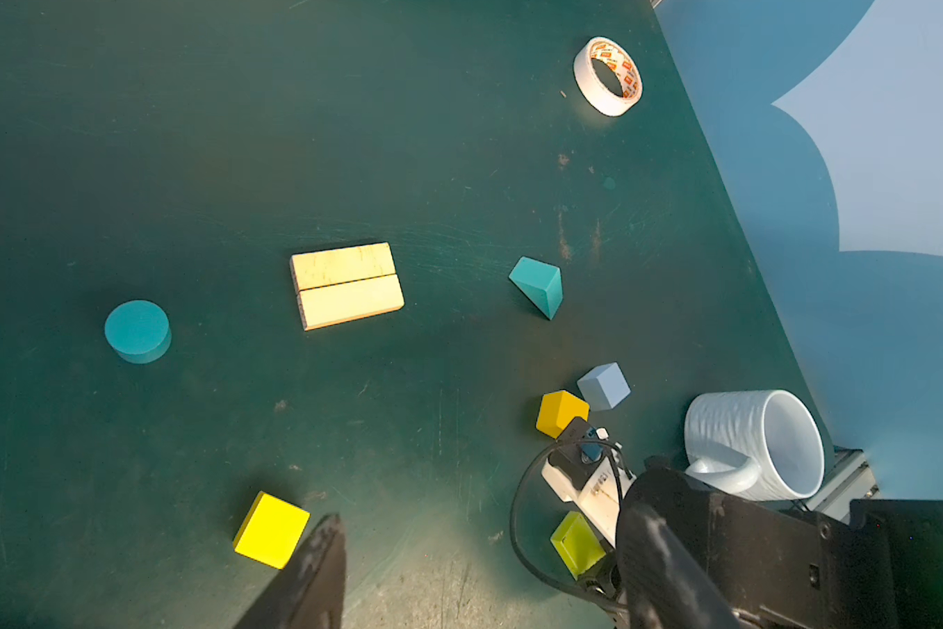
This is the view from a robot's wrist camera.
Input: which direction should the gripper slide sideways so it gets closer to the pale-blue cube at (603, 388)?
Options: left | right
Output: right
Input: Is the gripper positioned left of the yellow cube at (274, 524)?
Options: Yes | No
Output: No
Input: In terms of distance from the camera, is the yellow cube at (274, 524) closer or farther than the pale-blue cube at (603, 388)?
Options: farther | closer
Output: closer
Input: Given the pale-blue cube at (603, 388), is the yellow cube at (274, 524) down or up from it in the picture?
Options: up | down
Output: down
